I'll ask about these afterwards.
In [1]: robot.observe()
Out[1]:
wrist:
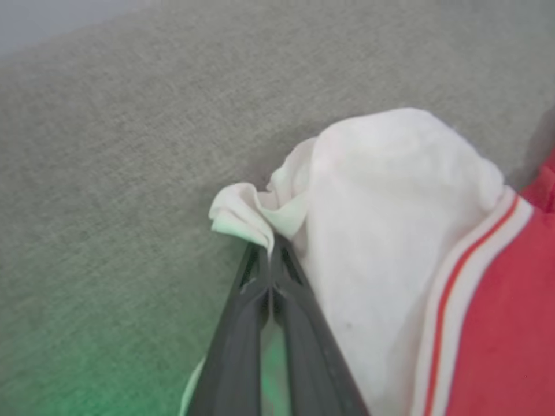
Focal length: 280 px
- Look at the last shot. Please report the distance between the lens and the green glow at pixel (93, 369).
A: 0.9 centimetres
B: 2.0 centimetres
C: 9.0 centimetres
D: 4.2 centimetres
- C
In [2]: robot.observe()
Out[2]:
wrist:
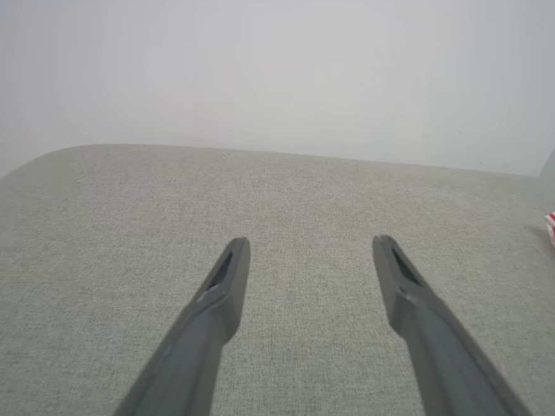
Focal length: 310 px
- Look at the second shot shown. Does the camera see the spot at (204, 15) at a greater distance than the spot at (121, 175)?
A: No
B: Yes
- B
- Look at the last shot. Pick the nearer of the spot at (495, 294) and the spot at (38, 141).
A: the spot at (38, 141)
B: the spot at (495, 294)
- B
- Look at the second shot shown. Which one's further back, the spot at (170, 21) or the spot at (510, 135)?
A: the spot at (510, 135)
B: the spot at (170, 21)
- A
